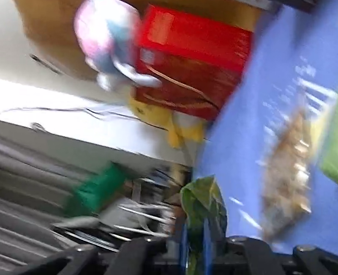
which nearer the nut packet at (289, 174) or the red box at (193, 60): The nut packet.
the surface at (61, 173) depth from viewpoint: 130 cm.
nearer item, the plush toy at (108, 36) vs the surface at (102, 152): The plush toy at (108, 36).
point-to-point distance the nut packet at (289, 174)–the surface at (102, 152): 90 cm.
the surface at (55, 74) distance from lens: 91 cm.
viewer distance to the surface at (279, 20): 35 cm.
